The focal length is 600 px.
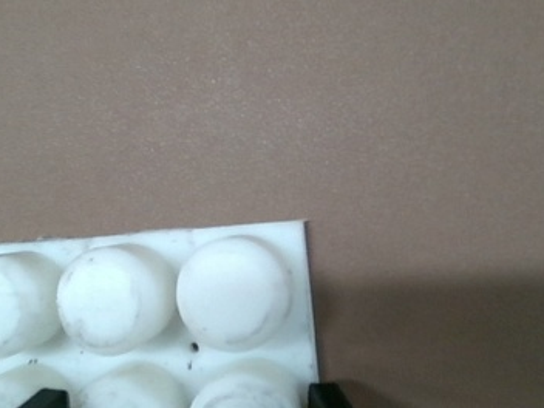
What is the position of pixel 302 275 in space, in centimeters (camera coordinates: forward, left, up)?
(15.4, -0.7, -1.8)

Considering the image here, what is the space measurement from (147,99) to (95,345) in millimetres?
69

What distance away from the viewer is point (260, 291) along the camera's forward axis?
0.457 feet

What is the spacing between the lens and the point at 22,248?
16.4 cm

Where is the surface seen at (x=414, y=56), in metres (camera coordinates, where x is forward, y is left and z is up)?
(0.157, -0.037, 0.038)

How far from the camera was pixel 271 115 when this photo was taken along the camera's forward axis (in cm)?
16.2

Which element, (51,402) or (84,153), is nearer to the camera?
(51,402)

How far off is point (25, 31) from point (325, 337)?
12.5 cm

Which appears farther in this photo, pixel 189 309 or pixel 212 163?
pixel 212 163

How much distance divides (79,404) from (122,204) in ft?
0.179

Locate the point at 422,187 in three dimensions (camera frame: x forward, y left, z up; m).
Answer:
(0.156, -0.038, 0.004)

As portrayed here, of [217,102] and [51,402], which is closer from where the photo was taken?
[51,402]

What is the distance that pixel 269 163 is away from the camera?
0.531ft

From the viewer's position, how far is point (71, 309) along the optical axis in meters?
0.143

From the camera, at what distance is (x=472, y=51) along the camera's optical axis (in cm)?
15.5

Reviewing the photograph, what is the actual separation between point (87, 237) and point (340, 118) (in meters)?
0.079

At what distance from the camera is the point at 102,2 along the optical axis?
0.171 metres

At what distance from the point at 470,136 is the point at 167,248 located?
0.083 meters

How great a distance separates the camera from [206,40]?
166 mm

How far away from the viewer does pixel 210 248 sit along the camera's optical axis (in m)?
0.143

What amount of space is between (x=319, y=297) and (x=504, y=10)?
87 mm
